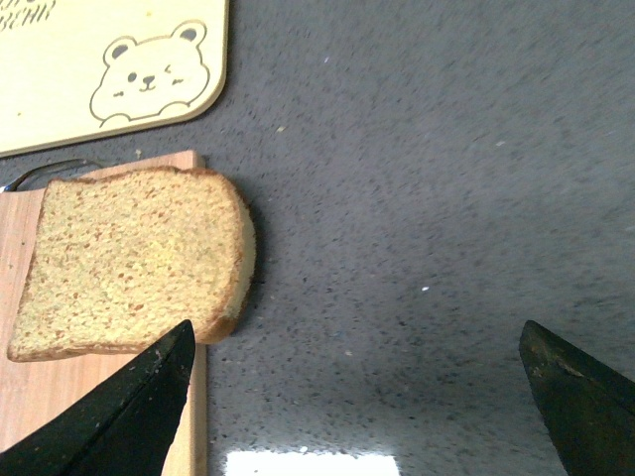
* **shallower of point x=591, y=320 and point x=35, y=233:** point x=591, y=320
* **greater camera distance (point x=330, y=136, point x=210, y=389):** point x=330, y=136
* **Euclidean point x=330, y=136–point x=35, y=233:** 21.5 cm
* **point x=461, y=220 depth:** 21.9 cm
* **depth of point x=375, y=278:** 22.0 cm
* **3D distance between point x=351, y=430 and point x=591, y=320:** 12.9 cm
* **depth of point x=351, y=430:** 19.7 cm
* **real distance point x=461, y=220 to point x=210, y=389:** 16.9 cm
